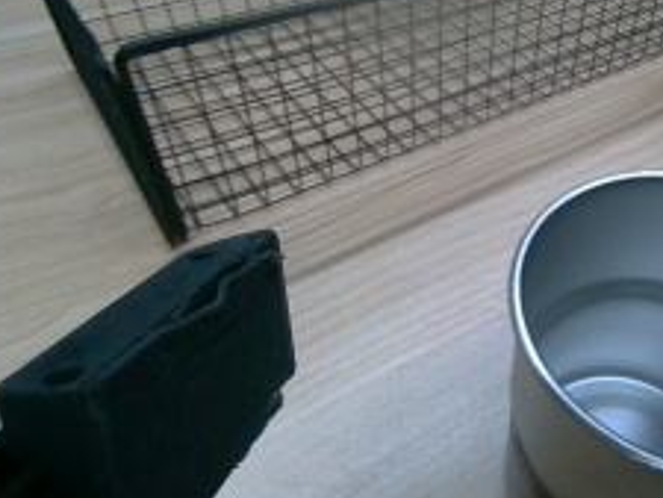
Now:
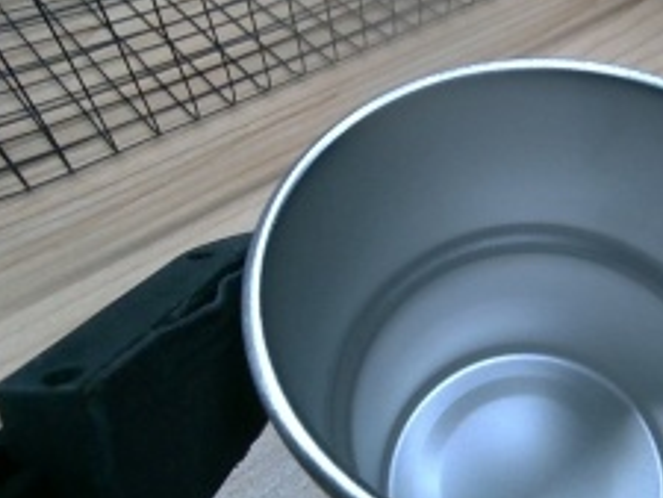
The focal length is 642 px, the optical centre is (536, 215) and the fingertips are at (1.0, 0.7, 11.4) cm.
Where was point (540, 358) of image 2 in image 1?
[636, 382]
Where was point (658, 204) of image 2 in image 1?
out of view
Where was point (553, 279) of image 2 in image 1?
[656, 322]
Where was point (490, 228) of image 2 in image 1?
[620, 279]
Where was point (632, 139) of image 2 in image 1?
out of view
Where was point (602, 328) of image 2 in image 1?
out of view
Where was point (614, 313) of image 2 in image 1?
out of view
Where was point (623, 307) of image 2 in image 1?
out of view
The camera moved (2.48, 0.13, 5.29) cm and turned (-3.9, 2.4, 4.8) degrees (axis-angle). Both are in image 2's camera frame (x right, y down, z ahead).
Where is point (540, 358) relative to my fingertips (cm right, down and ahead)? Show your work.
Same point in image 1: (636, 382)
Lens distortion: small
With the camera's turn undone = (636, 382) rotated by (3.9, -2.4, -4.8) degrees = (619, 328)
Disparity in x = 619 − 540 = 79 px
Pixels from centre = 619 − 536 = 83 px
Depth = (focal length × move right − pixels from centre × move ahead) ÷ disparity = (642 × 2.48 − 83 × 5.29) ÷ 79 = (1592.16 − 439.07) ÷ 79 = 1153.09 ÷ 79 = 14.6 cm
Right of the camera = (x − centre x) × depth ÷ focal length = (540 − 536) × 14.6 ÷ 642 = 0.1 cm
Down from the camera = (y − centre y) × depth ÷ focal length = (358 − 215) × 14.6 ÷ 642 = 3.3 cm
Offset = (right, down, depth) − fingertips = (0.1, 3.3, 14.6) − (1.0, 0.7, 11.4) = (-0.9, 2.6, 3.2) cm
Would the fingertips close on that exact spot? no
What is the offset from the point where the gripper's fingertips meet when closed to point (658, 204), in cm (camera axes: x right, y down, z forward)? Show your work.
Same point in image 1: out of view, so can't triangulate
Estimated depth ≈ 11.6 cm
Right of the camera = (x − centre x) × depth ÷ focal length = (658 − 536) × 11.6 ÷ 642 = 2.2 cm
Down from the camera = (y − centre y) × depth ÷ focal length = (204 − 215) × 11.6 ÷ 642 = -0.2 cm
Offset = (right, down, depth) − fingertips = (2.2, -0.2, 11.6) − (1.0, 0.7, 11.4) = (1.2, -0.9, 0.2) cm
Would the fingertips close on that exact spot? maybe
